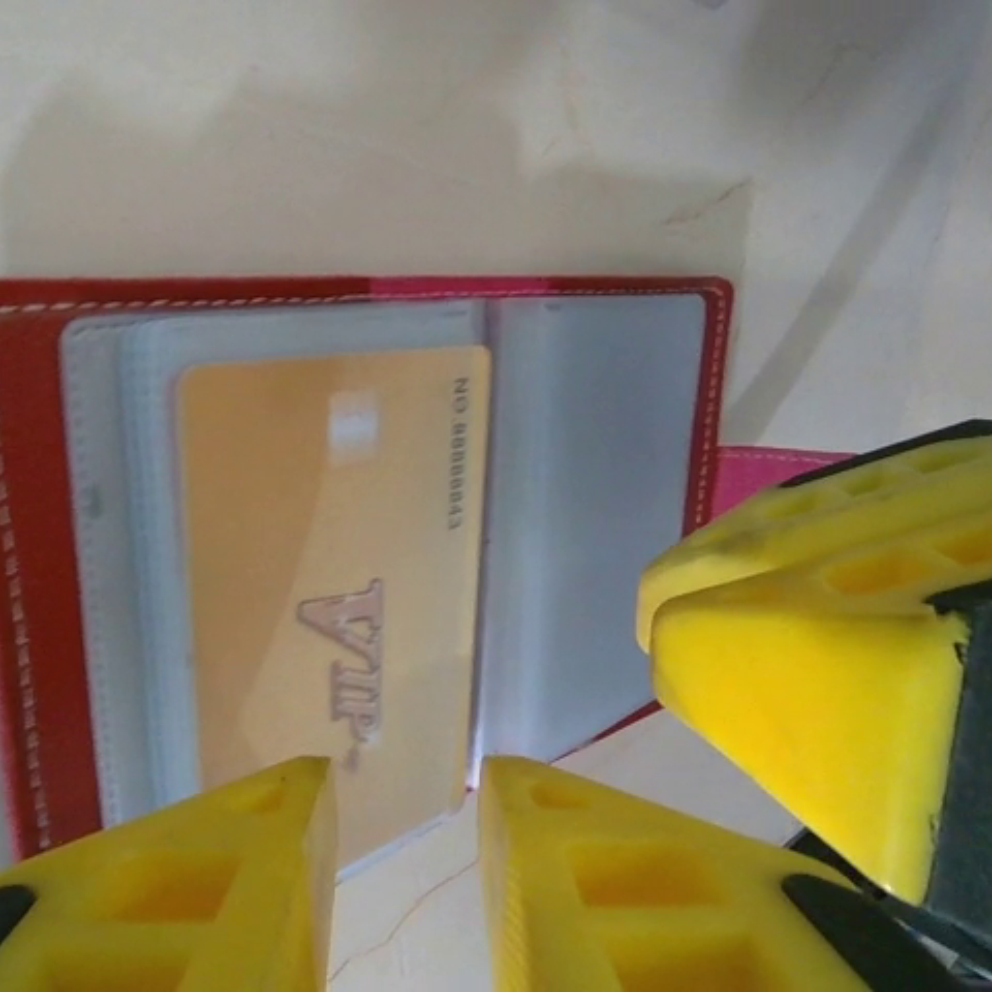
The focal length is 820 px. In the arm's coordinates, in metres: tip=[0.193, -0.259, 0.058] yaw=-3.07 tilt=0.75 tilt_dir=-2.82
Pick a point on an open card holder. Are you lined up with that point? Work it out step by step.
Open card holder: pixel (1, 538)
Where the gripper would land, going straight down: (262, 698)
Offset right in the picture ≈ -0.029 m
Offset up in the picture ≈ 0.030 m
Picture right, in the arm's axes = (cos(yaw), sin(yaw)) = (cos(-3.07), sin(-3.07)) = (-0.997, -0.072)
Picture up, in the arm's axes = (-sin(yaw), cos(yaw)) = (0.072, -0.997)
Move = offset right × picture right + offset up × picture up = -0.029 × (-0.997, -0.072) + 0.030 × (0.072, -0.997) = (0.031, -0.028) m
Target = tip + move = (0.193, -0.259) + (0.031, -0.028) = (0.224, -0.287) m
Distance to move = √(0.031² + (-0.028)²) = 0.042 m
Lined up (within 0.02 m)? 0.042 ≥ 0.02, so no
